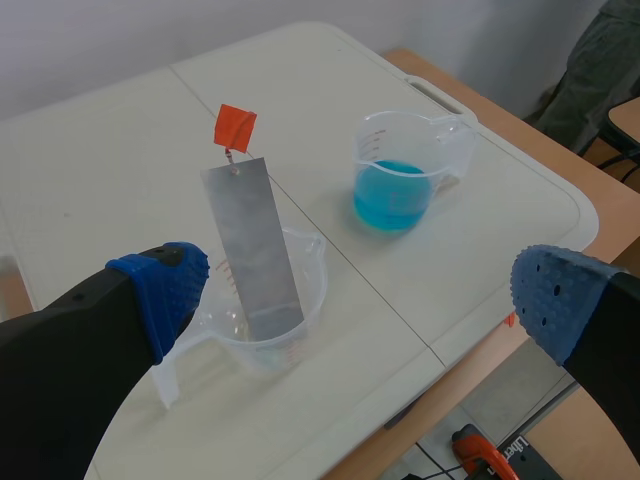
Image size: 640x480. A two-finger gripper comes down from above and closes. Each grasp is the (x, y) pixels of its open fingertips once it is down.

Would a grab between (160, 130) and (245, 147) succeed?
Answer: No

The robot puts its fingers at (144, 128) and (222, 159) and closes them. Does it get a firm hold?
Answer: No

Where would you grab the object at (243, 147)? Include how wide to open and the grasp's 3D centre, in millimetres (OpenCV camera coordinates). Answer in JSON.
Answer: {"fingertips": [[202, 132], [284, 164]], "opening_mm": 62, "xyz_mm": [-51, -62, 246]}

